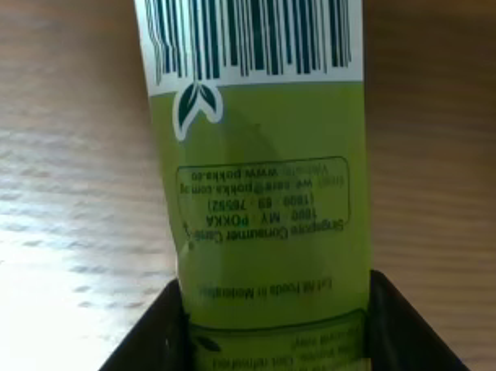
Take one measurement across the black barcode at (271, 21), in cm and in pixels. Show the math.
Physical size: about 3.1 cm
Opposite edges: (146, 29), (349, 17)
Size in the image = sqrt((349 - 146)^2 + (29 - 17)^2) = 203 px
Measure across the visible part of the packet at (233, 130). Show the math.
Physical size: about 3.3 cm
Opposite edges: (154, 134), (364, 124)
Size in the image = sqrt((364 - 154)^2 + (134 - 124)^2) = 210 px
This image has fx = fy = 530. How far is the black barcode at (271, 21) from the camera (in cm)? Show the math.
Distance from the camera = focal length * physical size / size in the image = 530 * 3.1 / 203 = 8.1 cm
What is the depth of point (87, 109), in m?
0.14
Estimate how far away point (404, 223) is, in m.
0.17
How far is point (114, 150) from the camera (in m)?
0.14
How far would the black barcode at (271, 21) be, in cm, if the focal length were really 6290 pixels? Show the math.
Distance from the camera = focal length * physical size / size in the image = 6290 * 3.1 / 203 = 96.1 cm
